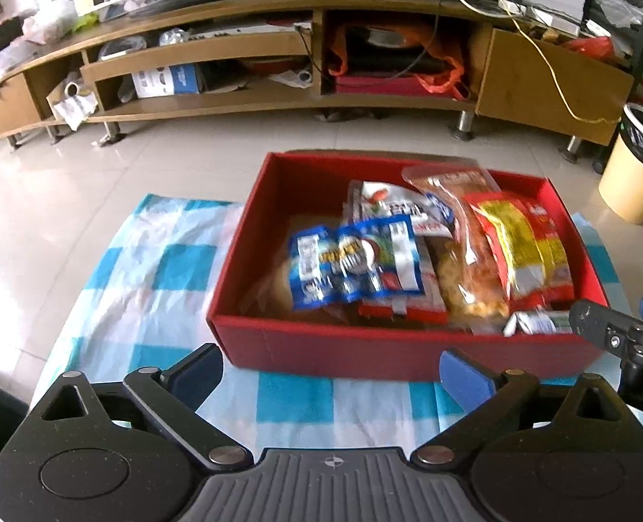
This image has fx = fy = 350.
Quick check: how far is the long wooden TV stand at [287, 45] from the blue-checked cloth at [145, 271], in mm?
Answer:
They're about 624 millimetres apart.
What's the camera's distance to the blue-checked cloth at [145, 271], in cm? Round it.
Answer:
31 centimetres from the camera.
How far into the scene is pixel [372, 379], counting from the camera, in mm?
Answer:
It's roughly 242 millimetres from the lens.
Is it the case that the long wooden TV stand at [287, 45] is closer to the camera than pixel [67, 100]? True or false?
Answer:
True.
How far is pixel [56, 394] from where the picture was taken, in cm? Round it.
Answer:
7 centimetres, roughly.
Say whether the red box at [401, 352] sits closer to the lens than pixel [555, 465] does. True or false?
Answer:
False.
